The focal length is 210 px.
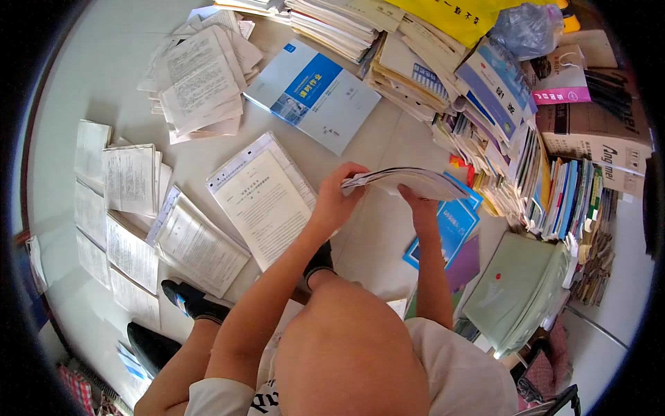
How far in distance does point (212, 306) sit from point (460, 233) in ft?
2.938

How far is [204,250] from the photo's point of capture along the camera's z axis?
1.634 feet

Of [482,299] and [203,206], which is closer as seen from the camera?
[203,206]

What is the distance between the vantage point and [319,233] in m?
0.353

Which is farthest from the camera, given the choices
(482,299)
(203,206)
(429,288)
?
(482,299)

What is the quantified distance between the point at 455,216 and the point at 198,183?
0.815 m

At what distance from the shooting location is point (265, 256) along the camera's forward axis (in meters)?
0.488

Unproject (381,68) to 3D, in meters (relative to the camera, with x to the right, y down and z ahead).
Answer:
(0.100, -0.311, 0.396)

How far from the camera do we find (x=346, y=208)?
1.249 ft

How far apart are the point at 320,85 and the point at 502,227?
3.053ft

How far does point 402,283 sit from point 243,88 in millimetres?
764

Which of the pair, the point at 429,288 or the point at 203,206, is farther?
the point at 203,206

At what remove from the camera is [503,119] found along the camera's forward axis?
0.366 metres

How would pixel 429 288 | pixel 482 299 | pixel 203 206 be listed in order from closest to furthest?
pixel 429 288
pixel 203 206
pixel 482 299

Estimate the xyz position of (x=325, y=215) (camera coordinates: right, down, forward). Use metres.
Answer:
(-0.019, 0.013, 0.359)

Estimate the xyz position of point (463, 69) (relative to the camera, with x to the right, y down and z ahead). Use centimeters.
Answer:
(29.9, -32.6, 35.6)

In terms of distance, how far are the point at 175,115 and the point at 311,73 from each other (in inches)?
14.64

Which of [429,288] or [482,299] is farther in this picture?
[482,299]

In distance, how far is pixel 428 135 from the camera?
0.584 meters

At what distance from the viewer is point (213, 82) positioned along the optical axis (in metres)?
0.396

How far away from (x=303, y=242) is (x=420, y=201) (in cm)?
26.0

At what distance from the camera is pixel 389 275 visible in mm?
659

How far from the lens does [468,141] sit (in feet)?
1.658
